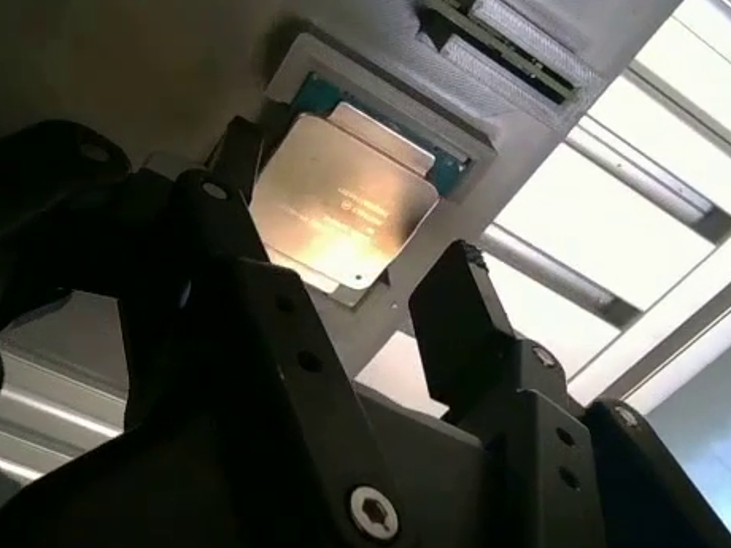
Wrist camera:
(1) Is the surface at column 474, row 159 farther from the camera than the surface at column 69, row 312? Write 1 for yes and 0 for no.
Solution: 0
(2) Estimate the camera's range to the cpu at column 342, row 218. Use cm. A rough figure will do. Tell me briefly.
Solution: Roughly 16 cm from the viewpoint.
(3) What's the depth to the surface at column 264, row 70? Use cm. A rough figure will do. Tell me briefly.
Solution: About 15 cm.
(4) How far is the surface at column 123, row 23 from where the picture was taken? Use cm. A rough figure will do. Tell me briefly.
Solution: Around 14 cm.
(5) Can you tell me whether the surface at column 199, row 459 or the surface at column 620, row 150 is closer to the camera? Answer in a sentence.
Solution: The closer one is the surface at column 199, row 459.
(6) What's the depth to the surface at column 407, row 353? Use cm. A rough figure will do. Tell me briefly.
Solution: Looks like 22 cm.
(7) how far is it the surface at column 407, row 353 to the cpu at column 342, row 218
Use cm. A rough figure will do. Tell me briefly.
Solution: Straight line: 7 cm.
